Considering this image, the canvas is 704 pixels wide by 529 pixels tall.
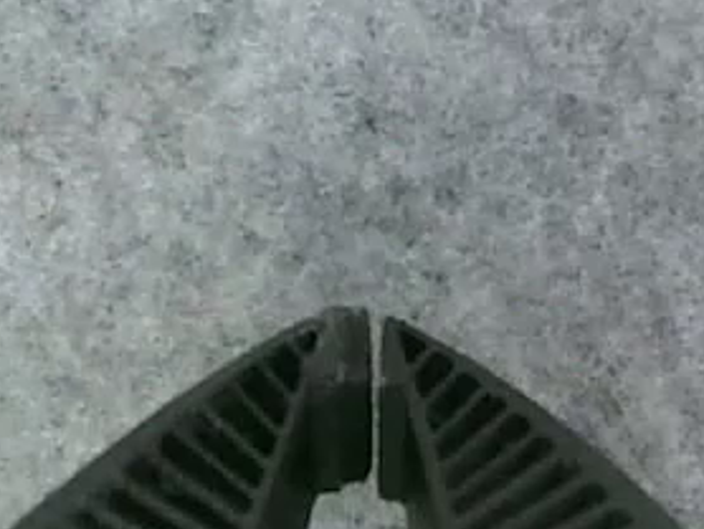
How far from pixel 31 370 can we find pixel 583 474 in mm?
73

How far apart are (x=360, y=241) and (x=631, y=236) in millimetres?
33

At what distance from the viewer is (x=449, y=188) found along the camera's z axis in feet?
0.457

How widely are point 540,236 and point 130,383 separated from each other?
53 millimetres

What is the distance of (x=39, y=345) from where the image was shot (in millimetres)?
143

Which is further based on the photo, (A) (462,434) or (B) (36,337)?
(B) (36,337)

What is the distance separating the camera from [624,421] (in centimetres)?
13.7

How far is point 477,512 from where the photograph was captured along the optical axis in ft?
0.318

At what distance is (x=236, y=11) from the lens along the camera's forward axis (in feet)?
0.465

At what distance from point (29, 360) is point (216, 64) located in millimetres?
42

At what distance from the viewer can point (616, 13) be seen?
0.452 feet

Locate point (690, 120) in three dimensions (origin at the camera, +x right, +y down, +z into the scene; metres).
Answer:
(0.042, -0.018, 0.137)

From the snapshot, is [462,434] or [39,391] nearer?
[462,434]

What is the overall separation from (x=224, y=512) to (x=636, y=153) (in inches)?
2.70

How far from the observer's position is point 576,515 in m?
0.099

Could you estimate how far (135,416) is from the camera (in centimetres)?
14.2

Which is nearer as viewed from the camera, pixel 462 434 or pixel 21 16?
pixel 462 434

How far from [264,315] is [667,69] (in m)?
0.058

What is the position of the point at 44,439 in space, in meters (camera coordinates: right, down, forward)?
(-0.036, 0.021, 0.143)

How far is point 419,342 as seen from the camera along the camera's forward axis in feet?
0.410

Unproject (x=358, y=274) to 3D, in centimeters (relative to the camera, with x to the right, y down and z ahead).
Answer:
(0.1, 0.1, 14.0)
